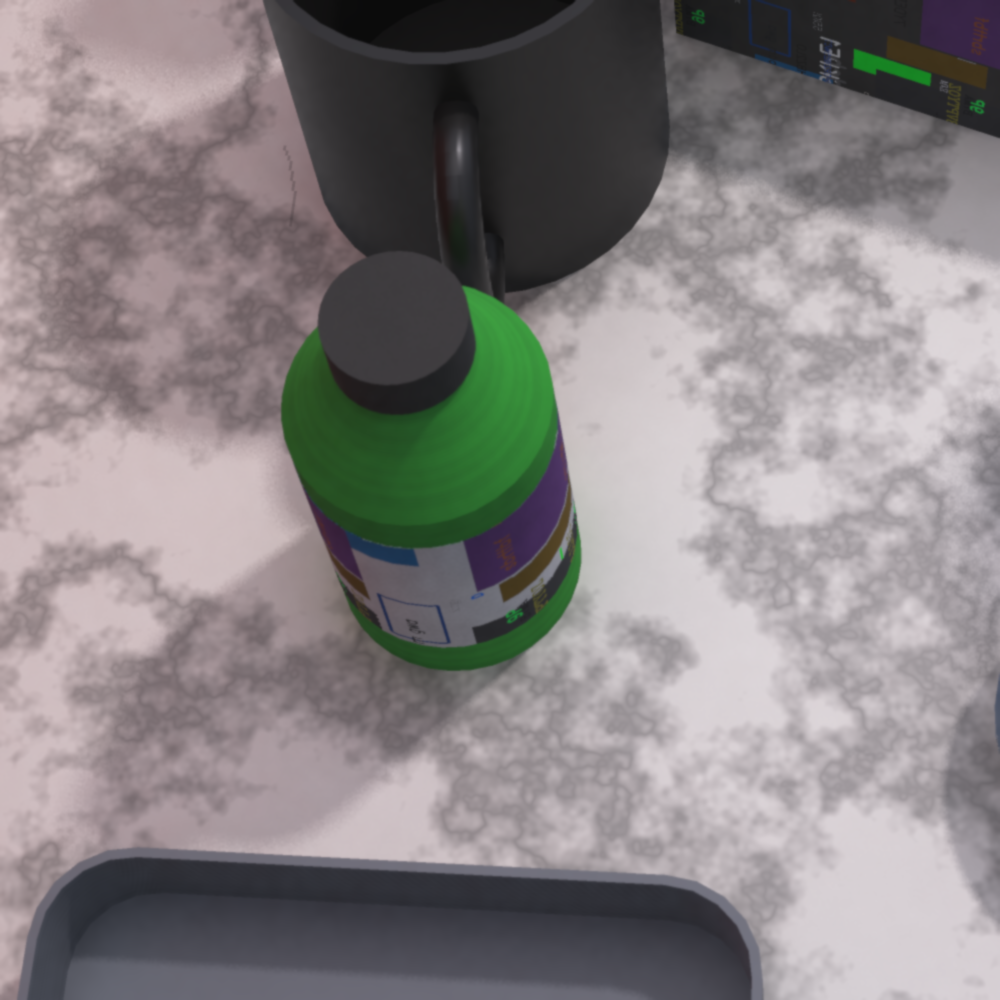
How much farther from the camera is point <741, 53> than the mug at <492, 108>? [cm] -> 9.4 centimetres
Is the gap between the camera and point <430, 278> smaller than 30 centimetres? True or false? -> false
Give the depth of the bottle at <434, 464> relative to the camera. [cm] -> 53.4 centimetres
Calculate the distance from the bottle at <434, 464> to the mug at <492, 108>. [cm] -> 9.3 centimetres
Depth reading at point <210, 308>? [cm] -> 66.3 centimetres
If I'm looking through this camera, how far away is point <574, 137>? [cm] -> 60.6 centimetres
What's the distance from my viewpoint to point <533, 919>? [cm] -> 58.4 centimetres
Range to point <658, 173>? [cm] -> 66.0 centimetres
